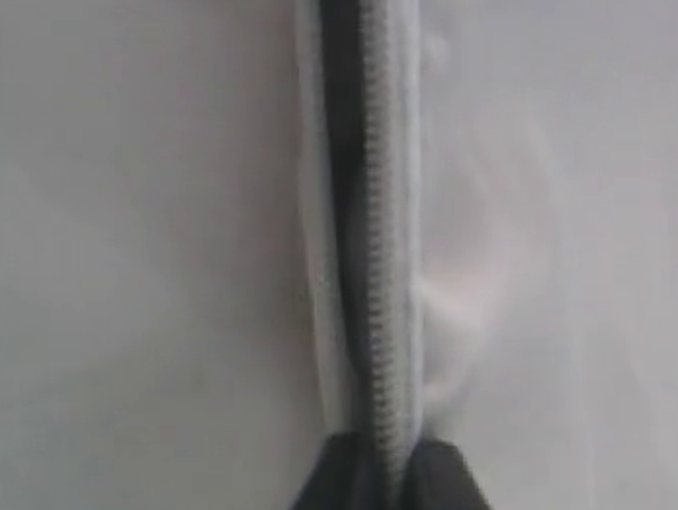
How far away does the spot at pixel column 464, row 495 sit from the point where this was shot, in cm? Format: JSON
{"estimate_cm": 10.1}
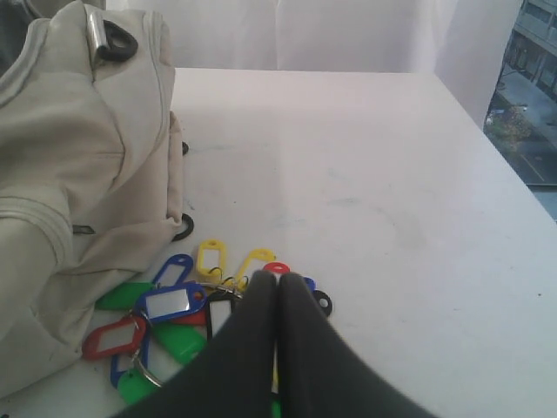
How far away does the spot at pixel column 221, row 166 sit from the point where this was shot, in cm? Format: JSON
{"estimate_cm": 47.0}
